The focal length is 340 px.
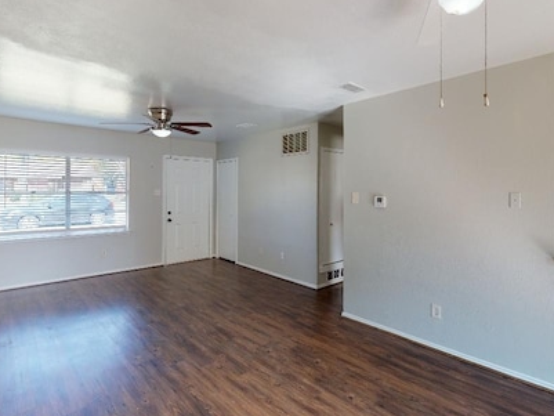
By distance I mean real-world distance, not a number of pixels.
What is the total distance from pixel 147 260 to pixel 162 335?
3.26 m

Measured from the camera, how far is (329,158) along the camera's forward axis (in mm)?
5238

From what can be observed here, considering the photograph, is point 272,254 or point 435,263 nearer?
point 435,263

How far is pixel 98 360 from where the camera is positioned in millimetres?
3103

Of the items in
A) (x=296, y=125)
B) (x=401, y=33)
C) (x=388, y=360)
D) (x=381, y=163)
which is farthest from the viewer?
(x=296, y=125)

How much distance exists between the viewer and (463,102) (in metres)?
2.81

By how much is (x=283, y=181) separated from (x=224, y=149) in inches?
80.0

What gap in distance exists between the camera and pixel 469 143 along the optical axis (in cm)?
279

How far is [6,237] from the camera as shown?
5378mm

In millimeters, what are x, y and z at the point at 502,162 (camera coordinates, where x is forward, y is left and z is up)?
(2576, -1828, 368)

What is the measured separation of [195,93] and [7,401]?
2.98 meters

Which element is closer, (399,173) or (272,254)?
(399,173)

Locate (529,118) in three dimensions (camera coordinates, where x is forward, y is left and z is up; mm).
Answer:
(2412, -1930, 683)

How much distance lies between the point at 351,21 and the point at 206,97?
2.18m

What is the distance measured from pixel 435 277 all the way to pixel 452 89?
1700mm

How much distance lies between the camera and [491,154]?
8.67 ft

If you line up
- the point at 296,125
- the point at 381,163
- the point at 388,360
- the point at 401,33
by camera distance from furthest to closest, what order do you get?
the point at 296,125
the point at 381,163
the point at 388,360
the point at 401,33

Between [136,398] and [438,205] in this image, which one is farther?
[438,205]

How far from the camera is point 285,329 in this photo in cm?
359

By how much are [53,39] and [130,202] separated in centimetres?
412

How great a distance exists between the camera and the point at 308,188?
5.20 metres

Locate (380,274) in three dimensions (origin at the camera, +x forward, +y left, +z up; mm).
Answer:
(3524, -1128, -713)

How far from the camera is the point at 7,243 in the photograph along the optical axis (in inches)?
210
